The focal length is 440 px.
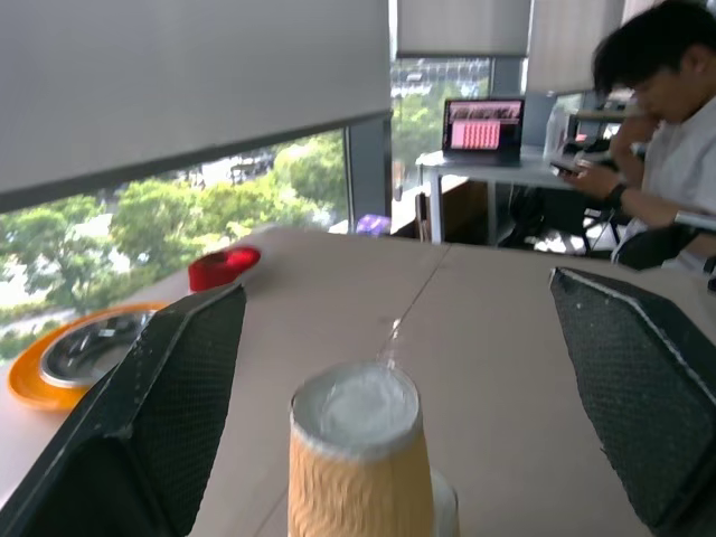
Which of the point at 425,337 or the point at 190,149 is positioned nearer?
the point at 425,337

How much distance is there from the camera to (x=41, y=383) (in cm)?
42.9

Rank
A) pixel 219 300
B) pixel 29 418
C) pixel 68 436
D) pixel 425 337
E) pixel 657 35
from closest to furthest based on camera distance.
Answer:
pixel 68 436, pixel 219 300, pixel 29 418, pixel 425 337, pixel 657 35

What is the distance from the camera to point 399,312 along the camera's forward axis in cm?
55.6

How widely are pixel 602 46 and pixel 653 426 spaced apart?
106.5 cm

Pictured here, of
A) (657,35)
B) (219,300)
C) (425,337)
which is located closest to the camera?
(219,300)

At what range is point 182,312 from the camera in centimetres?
7.6

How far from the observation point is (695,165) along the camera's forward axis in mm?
860

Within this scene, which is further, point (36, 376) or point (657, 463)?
point (36, 376)

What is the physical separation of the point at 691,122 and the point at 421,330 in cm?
77.8

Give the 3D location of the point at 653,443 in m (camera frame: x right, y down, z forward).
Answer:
(0.046, 0.027, 0.068)

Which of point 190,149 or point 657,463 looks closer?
point 657,463

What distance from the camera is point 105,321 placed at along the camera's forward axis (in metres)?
0.502

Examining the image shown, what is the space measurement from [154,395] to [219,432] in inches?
0.96

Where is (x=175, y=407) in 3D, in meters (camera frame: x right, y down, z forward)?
(-0.028, 0.021, 0.066)

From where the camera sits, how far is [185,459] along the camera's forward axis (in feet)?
0.224

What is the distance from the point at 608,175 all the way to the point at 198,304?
0.990 meters

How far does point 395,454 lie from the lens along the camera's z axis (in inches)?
6.33

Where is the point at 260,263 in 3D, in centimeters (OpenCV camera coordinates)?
(-15.9, -1.3, 70.7)

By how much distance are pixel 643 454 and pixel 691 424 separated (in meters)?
0.013

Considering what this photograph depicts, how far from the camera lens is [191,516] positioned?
7.1 cm

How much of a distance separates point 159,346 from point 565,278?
8.4cm

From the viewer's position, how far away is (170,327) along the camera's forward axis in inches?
2.82
